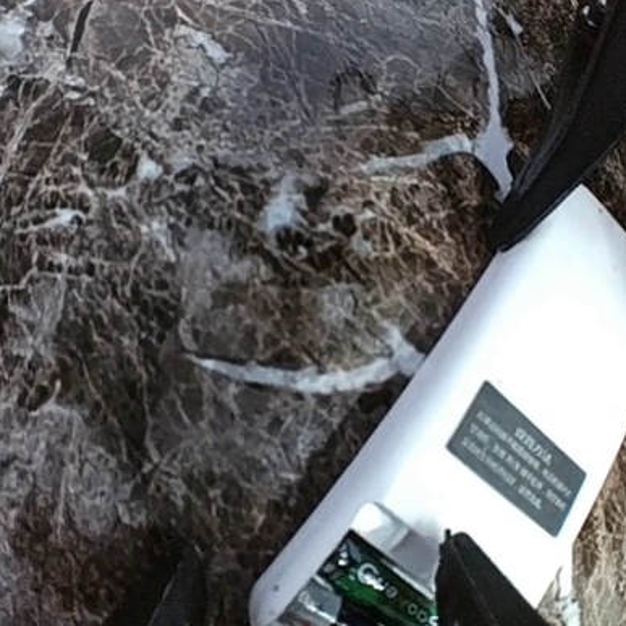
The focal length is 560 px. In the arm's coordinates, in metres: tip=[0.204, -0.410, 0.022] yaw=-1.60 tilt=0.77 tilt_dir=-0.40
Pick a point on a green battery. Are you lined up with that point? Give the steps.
Green battery: pixel (359, 573)
Spot straight below the gripper: (321, 563)
Gap right in the picture: about 0.006 m
Gap up in the picture: about -0.002 m
Picture right, in the arm's axes = (cos(yaw), sin(yaw)) = (cos(-1.60), sin(-1.60)) = (-0.029, -1.000)
Picture up, in the arm's axes = (-sin(yaw), cos(yaw)) = (1.000, -0.029)
Move = gap right * picture right + gap up * picture up = 0.006 * (-0.029, -1.000) + (-0.002) * (1.000, -0.029) = (-0.002, -0.006) m
Target = tip + move = (0.204, -0.410) + (-0.002, -0.006) = (0.202, -0.416) m
Length of the move = sqrt((-0.002)^2 + (-0.006)^2) = 0.006 m
Lined up (within 0.02 m)? 0.006 < 0.02, so yes
